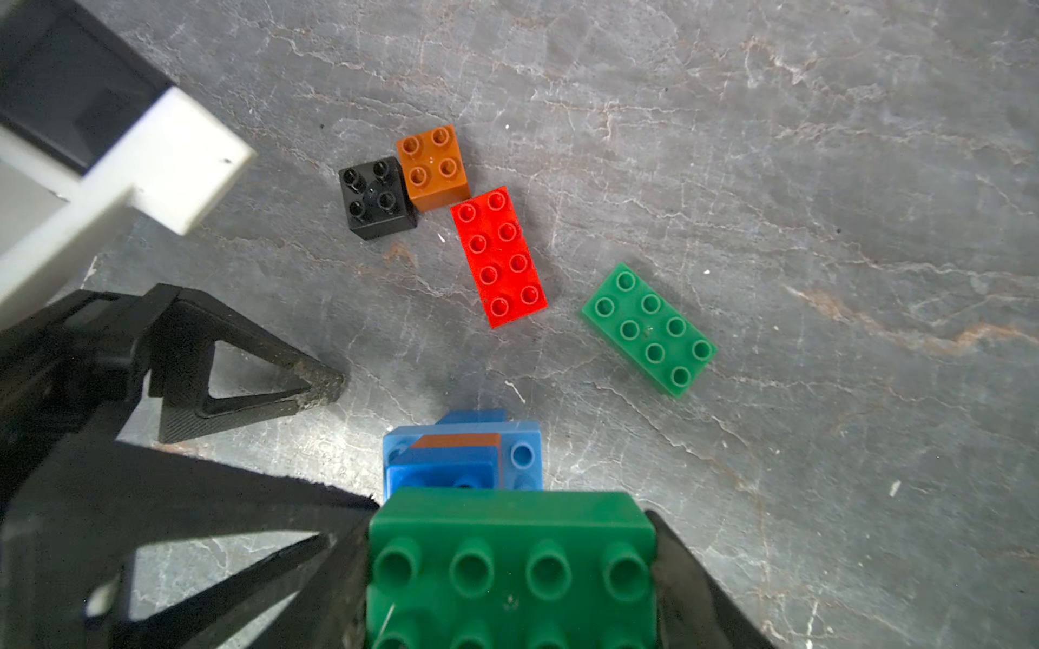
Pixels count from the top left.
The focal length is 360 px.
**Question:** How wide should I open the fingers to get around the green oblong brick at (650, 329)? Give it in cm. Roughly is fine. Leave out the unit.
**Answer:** 3

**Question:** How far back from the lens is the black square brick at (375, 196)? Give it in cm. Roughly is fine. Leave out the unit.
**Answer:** 19

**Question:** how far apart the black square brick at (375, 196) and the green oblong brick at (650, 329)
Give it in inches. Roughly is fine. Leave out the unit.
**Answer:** 6

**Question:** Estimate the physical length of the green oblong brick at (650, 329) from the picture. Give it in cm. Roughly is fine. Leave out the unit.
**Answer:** 6

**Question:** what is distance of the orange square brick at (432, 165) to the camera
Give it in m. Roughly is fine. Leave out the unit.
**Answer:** 0.19

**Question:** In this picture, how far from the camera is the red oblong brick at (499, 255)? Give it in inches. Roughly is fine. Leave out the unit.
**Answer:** 7

